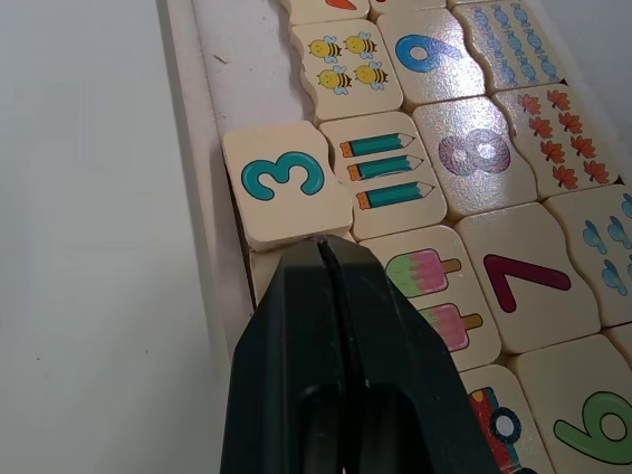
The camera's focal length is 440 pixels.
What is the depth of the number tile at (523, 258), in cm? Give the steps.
True size ≈ 3.5 cm
Opposite edges: (504, 209), (556, 342)
Apparent size = √((556 - 504)² + (342 - 209)²) = 143 px
Distance = focal length · true size / apparent size = 440 · 3.5 / 143 = 10.8 cm
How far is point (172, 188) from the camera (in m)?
0.120
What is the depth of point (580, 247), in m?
0.117
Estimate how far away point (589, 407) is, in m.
0.101
